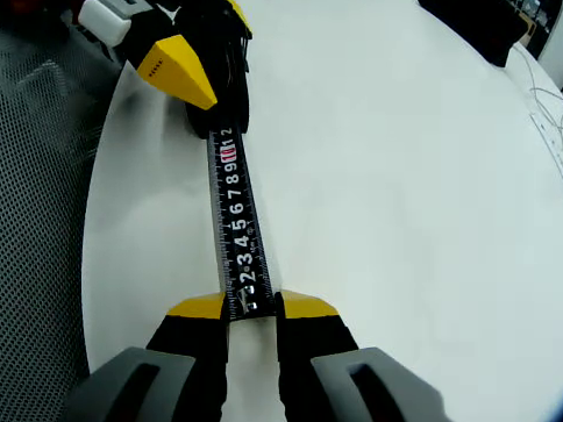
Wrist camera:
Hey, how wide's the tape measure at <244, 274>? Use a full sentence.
Measured across, the tape measure at <244, 274> comes to 24 mm.
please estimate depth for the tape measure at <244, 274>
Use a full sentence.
In this image, the depth of the tape measure at <244, 274> is roughly 120 mm.
